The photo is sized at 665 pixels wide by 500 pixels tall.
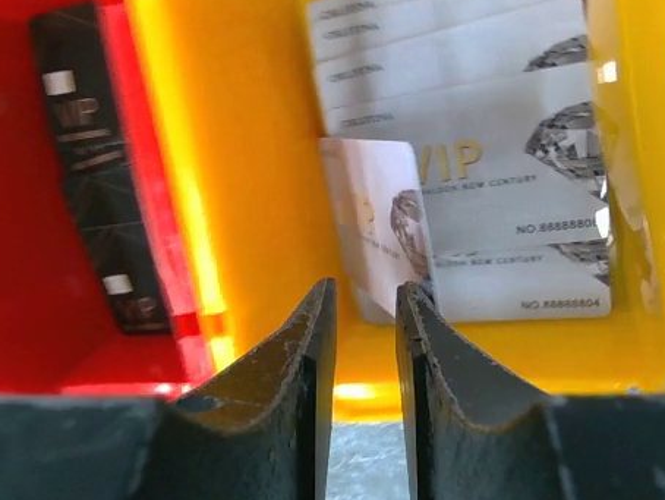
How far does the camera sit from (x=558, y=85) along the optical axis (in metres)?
0.167

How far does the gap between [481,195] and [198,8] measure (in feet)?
0.332

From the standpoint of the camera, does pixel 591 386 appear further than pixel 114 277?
No

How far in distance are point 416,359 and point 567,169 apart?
4.21 inches

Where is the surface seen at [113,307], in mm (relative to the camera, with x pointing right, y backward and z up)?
(-99, -269, -26)

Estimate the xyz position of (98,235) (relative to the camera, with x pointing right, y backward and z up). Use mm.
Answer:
(-101, -257, 7)

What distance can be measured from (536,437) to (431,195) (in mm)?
158

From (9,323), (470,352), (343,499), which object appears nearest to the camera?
(470,352)

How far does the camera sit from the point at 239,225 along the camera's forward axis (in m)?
0.160

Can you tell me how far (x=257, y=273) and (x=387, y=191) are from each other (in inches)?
1.97

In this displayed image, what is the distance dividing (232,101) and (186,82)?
0.017 m

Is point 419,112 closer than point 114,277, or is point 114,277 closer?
point 419,112

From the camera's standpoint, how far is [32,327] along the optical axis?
238 mm

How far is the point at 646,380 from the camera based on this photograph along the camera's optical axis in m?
0.151

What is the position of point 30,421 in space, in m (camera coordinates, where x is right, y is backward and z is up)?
(-0.018, -0.035, -0.010)

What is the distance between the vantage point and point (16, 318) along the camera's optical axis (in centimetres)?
23.2

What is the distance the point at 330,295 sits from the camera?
0.137 m

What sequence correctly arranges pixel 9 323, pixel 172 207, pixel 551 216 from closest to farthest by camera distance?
pixel 172 207 < pixel 551 216 < pixel 9 323

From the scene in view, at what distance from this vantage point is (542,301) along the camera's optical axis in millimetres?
187

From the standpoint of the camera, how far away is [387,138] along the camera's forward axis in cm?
19.0

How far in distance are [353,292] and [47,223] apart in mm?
134

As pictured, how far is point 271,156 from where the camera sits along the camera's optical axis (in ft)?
0.578

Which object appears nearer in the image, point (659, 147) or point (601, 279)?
point (659, 147)
